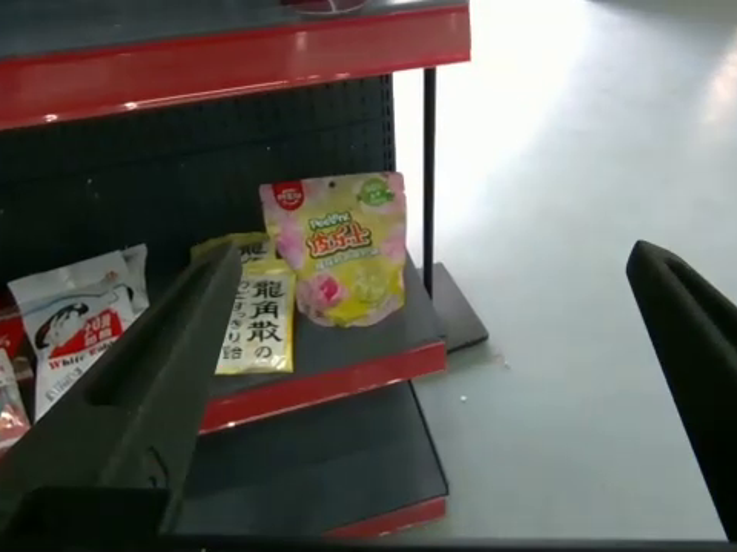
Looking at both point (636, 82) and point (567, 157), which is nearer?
point (567, 157)

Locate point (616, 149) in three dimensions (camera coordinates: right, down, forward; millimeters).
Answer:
(948, -483, 1873)

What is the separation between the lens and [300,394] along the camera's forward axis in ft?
2.171

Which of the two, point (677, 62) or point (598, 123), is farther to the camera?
point (677, 62)

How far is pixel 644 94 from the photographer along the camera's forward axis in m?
2.149

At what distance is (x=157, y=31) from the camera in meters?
0.351

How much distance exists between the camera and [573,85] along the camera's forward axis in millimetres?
2203

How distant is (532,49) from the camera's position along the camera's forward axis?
8.053 feet

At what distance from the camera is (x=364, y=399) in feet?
3.512

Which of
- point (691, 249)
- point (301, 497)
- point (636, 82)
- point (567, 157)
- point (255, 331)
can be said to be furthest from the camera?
point (636, 82)

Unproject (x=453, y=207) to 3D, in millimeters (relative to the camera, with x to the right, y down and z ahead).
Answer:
(285, -224, 1653)

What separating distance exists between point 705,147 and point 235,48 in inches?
82.77

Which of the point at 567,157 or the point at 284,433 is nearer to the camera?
the point at 284,433

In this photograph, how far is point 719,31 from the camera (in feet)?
8.477

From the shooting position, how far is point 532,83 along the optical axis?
7.248 ft

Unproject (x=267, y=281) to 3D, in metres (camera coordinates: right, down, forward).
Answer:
(-0.145, 0.009, 0.745)

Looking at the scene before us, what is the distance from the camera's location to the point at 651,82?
87.38 inches

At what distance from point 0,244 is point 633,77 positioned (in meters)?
2.450

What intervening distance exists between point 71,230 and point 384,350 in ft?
1.643

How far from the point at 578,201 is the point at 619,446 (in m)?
0.871

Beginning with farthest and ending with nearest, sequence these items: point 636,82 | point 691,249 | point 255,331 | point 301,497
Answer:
1. point 636,82
2. point 691,249
3. point 301,497
4. point 255,331

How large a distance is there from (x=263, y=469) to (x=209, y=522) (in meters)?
0.124

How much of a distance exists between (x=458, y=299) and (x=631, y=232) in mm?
694
